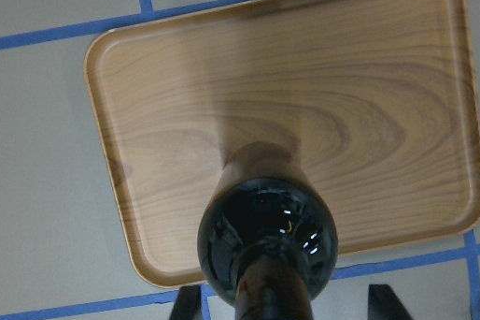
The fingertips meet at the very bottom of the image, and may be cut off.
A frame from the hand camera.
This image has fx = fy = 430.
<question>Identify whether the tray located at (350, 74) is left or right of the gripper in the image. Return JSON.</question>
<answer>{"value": "right"}</answer>
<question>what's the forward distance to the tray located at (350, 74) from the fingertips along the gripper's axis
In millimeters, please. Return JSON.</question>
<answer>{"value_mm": 210}</answer>
